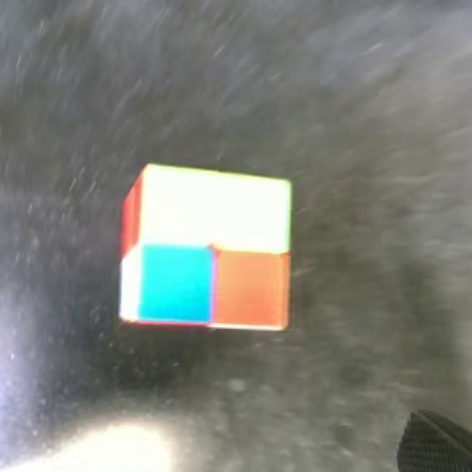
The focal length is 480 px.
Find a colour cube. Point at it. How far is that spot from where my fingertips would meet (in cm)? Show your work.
Where the fingertips would meet: pixel (175, 414), depth ≈ 9.9 cm
Colour cube: pixel (206, 250), depth ≈ 15.5 cm
Ahead = object depth − fingertip depth = 15.5 − 9.9 = 5.6 cm
Right of the fingertips ≈ 1.0 cm
Down from the fingertips ≈ -3.6 cm
Distance = √(ahead² + right² + down²) = √(5.6² + 1.0² + (-3.6)²) = 6.7 cm
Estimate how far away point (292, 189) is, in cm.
21.8
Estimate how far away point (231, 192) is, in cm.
15.8
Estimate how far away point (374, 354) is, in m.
0.219
